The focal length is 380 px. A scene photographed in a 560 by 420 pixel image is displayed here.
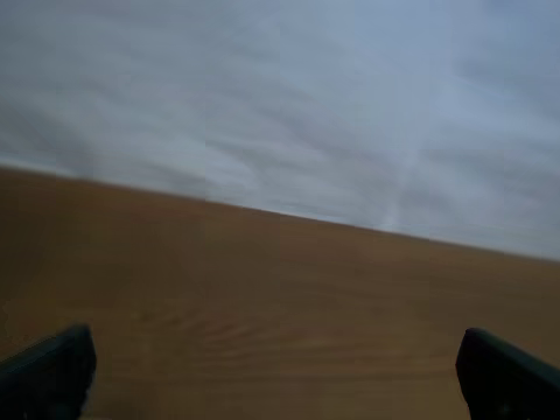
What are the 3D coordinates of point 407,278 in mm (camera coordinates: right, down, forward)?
(197, 105, 586)

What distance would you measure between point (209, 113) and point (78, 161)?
0.24 m

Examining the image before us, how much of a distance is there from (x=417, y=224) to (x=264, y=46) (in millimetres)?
410

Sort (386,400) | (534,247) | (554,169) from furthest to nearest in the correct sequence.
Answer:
(534,247), (554,169), (386,400)

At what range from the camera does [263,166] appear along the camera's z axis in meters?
0.64

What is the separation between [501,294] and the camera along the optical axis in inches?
23.55

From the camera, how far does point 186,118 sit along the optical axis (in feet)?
1.93

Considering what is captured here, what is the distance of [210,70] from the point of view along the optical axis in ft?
1.81

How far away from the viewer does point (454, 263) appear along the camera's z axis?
646 millimetres

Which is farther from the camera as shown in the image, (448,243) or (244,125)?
(448,243)

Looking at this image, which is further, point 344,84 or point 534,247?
point 534,247

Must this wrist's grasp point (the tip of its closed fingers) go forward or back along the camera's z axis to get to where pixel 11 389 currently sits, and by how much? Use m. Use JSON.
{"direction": "back", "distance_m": 0.027}

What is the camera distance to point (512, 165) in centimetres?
63.3

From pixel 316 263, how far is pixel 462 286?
234mm

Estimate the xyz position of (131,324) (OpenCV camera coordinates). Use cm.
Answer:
(-16.7, 12.9, 41.8)

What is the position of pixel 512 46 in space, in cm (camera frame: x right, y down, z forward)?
(32.6, -23.0, 53.3)

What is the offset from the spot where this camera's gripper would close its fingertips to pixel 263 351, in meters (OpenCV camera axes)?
(-0.017, 0.123, 0.328)

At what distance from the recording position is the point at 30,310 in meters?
0.41

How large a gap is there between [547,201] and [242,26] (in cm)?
59.5

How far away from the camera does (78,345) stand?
0.298 feet

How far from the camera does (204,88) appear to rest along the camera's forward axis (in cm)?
56.4

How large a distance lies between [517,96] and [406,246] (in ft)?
0.94

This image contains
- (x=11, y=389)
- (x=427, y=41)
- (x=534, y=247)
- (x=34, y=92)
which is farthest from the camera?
(x=534, y=247)

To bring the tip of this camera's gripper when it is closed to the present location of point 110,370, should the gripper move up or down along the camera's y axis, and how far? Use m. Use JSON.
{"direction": "down", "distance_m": 0.124}

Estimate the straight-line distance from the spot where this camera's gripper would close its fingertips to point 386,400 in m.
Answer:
0.37

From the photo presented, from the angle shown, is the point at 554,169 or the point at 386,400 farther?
the point at 554,169

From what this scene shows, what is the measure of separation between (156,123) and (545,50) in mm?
577
